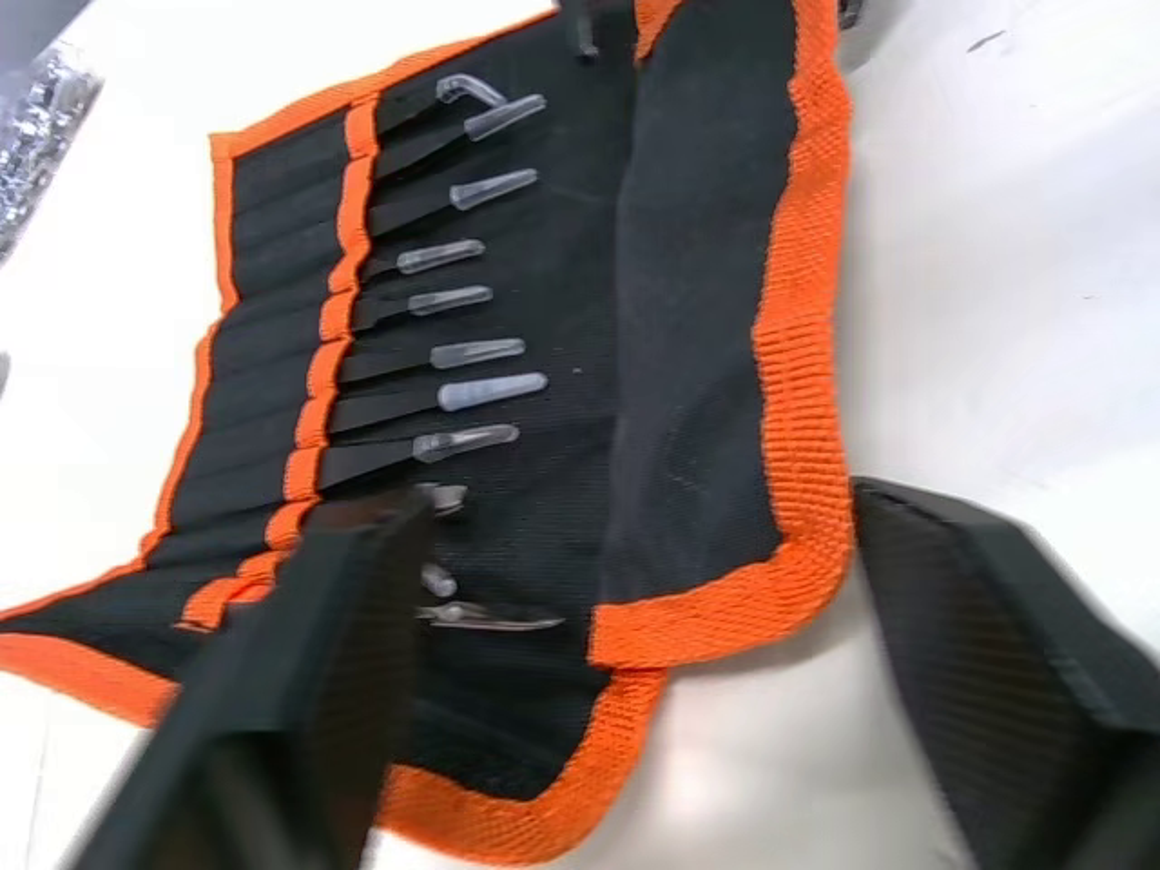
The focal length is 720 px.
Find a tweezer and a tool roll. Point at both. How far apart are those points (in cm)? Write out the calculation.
Tweezer: at (392, 216), depth ≈ 16.8 cm
Tool roll: at (530, 276), depth ≈ 15.1 cm
Offset across the image ≈ 3.8 cm
Depth offset = 16.8 - 15.1 = 1.7 cm
Straight-line distance = √(offset across the image² + depth offset²) = √(3.8² + 1.7²) = 4.2 cm
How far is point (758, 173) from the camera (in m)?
0.116
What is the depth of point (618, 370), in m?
0.131
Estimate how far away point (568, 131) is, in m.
0.159
